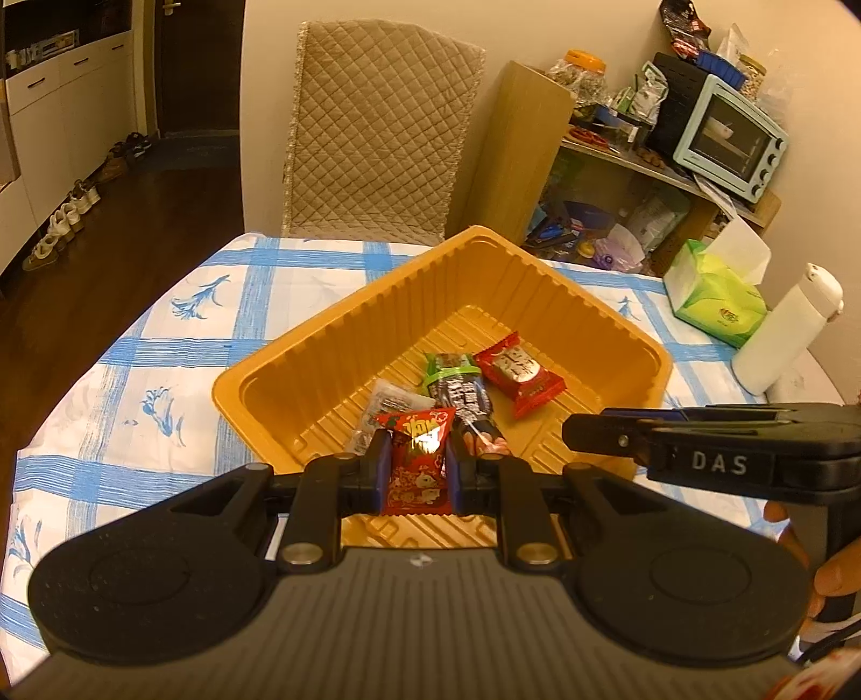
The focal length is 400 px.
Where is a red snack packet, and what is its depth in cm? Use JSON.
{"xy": [506, 363], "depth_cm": 30.0}
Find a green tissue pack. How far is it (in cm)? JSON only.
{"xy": [719, 300], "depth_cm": 40.6}
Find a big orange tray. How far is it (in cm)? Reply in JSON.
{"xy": [294, 399], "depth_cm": 24.2}
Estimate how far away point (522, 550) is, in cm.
6.0
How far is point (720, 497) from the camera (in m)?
0.28
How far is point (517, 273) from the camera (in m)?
0.34
